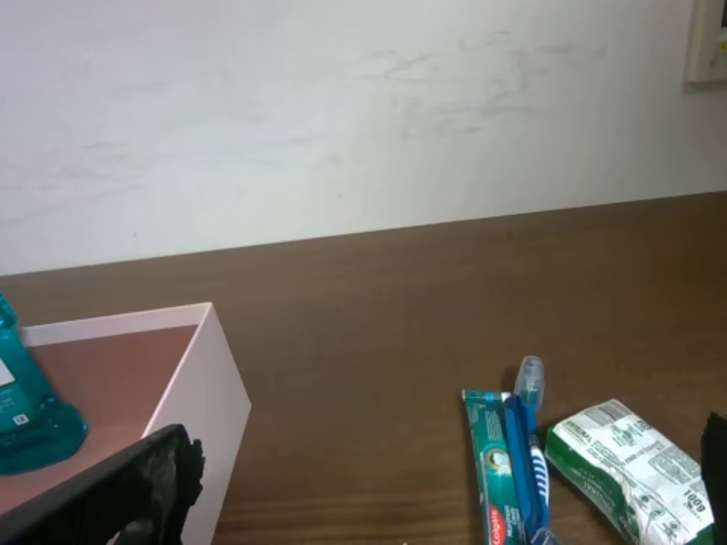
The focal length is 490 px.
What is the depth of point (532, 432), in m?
0.29
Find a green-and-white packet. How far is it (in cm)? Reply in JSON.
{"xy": [636, 476], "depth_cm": 24.5}
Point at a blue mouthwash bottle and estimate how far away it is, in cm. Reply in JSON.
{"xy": [17, 430], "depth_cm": 31.0}
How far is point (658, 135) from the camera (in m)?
0.59
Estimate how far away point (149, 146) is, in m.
0.56
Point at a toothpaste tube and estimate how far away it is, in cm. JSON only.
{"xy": [485, 401], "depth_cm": 32.8}
